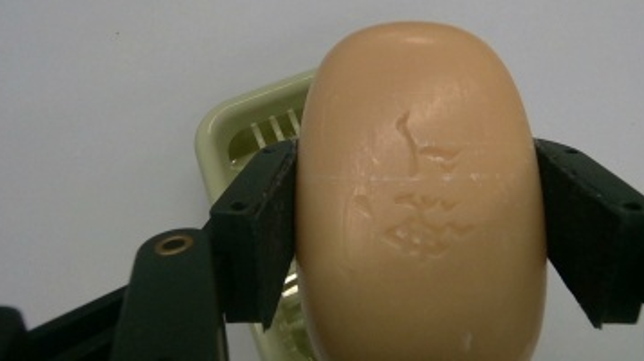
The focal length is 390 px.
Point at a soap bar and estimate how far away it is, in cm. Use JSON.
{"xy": [423, 233], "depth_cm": 7.2}
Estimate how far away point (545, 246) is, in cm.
8.2
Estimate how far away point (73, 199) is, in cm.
17.9
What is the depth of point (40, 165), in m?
0.185
